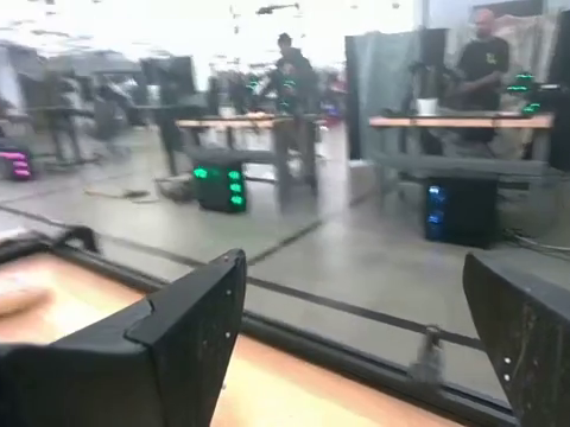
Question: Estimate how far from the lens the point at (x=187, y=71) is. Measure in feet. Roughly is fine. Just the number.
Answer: 15

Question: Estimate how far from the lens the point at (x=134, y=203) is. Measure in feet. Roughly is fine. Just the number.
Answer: 15

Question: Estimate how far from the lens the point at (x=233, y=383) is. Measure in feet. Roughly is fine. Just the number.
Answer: 1

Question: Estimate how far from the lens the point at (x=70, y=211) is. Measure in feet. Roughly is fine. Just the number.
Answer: 15

